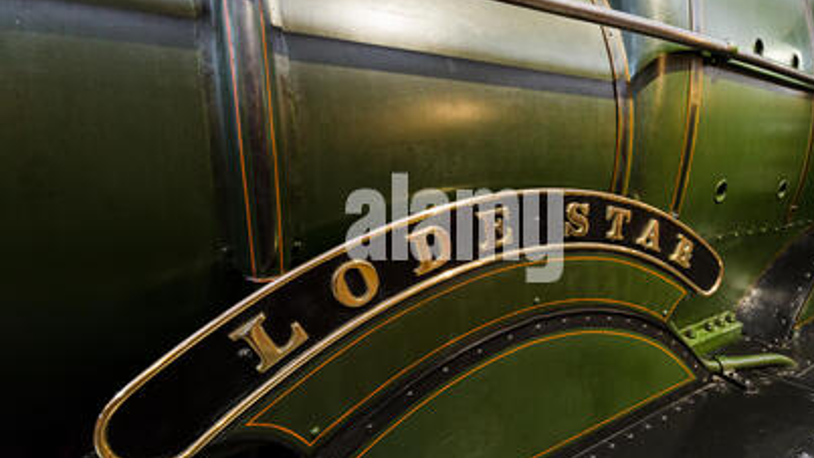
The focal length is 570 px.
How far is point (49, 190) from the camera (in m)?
1.041
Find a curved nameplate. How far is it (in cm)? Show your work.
Pixel: (368, 293)
Opposite edges: (95, 426), (653, 208)
Span in the image = √((653 − 95)² + (426 − 208)²) = 599 px
Actual span ≈ 128.5 cm
Distance = focal length × actual span ÷ span in the image = 570 × 128.5 ÷ 599 = 122.3 cm
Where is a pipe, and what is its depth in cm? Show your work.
Pixel: (748, 362)
Opposite edges: (705, 364), (794, 362)
Span in the image = √((794 − 705)² + (364 − 362)²) = 89 px
Actual span ≈ 35.6 cm
Distance = focal length × actual span ÷ span in the image = 570 × 35.6 ÷ 89 = 228.0 cm
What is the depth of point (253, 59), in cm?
113.7
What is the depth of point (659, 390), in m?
1.955
